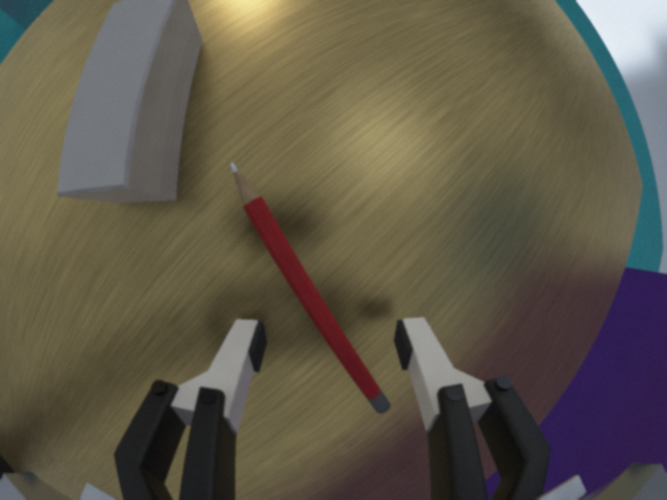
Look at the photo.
The pencil at pixel (x=307, y=292) and the block at pixel (x=131, y=105): which one is nearer to the camera?

Looking at the pencil at pixel (x=307, y=292) and the block at pixel (x=131, y=105), the camera sits closer to the block.

Has the spot at (x=475, y=5) got more than 2 in of space between it and the camera?

Yes.

How far away from the viewer does the spot at (x=343, y=298) sit?

The z-distance from the camera to the spot at (x=343, y=298) is 4 in.

What's the distance from my viewpoint to the spot at (x=610, y=354)?

The range from the camera to the spot at (x=610, y=354) is 9 in.

